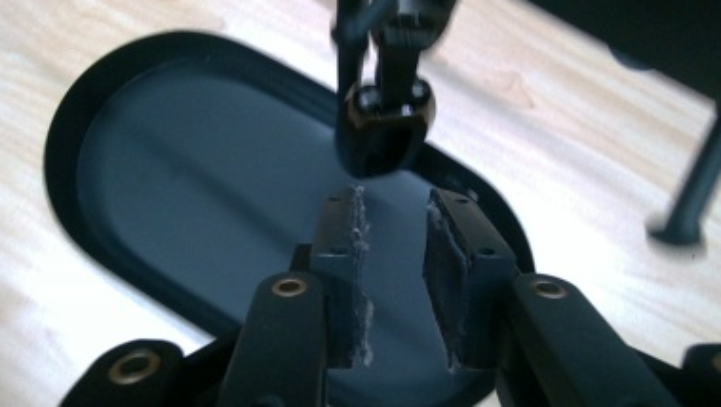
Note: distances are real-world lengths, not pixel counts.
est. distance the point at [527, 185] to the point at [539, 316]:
22.7 centimetres
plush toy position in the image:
no plush toy in this image
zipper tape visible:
no
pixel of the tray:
[194, 153]
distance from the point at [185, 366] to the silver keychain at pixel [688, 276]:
not found
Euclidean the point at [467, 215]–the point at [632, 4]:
5.4 centimetres
